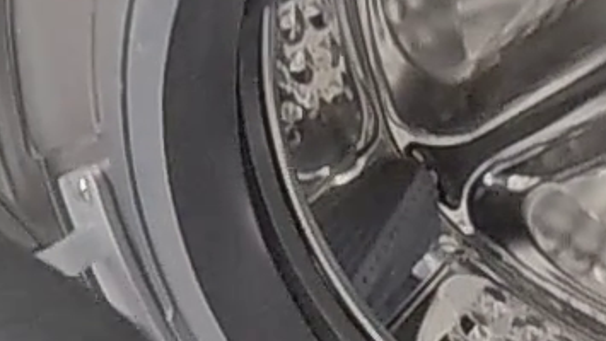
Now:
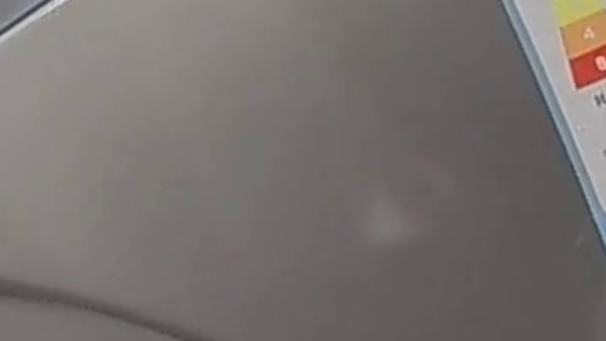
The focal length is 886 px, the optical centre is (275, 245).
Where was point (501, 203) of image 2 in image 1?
out of view
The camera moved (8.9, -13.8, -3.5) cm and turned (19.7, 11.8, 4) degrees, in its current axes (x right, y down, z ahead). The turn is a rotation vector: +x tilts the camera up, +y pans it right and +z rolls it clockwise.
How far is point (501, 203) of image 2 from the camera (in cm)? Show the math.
Same point in image 1: out of view, so can't triangulate
Depth ~ 14.3 cm
